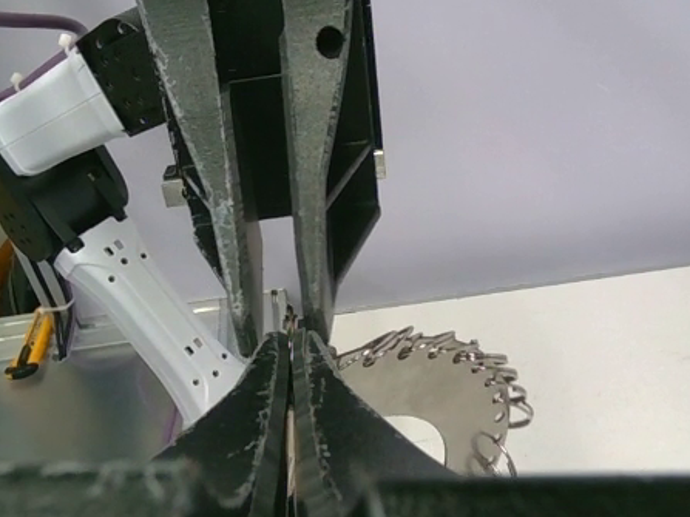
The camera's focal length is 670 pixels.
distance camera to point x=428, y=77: 0.729 meters.
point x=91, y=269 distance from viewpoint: 0.522 meters.
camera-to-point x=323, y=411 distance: 0.096 meters.
